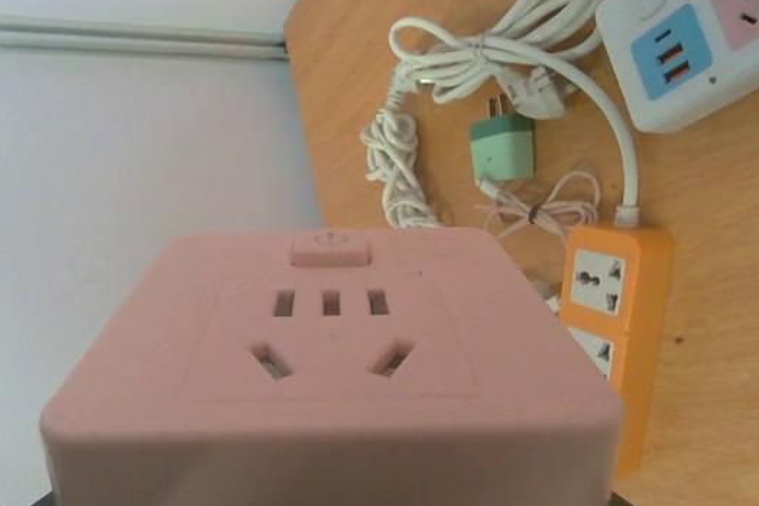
If the white adapter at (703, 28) slid a bit rightward in the camera's view, would the room between it and the gripper become smaller or larger?
=> Larger
A vertical line sweeps across the photo from right to left. Which does it reach last, the white adapter or the green plug?
=> The green plug
If this photo were turned upside down, which would then appear higher in it: the white adapter or the green plug?
=> The green plug
Suppose the white adapter and the green plug were shifted, keeping their distances from the camera, so it looked straight through both. Which would be at the back, the white adapter or the green plug?
=> The green plug
Is the strip of image to the left of the green plug narrower than the strip to its right?
=> No
Does the green plug fall short of being as close to the camera as the white adapter?
=> Yes
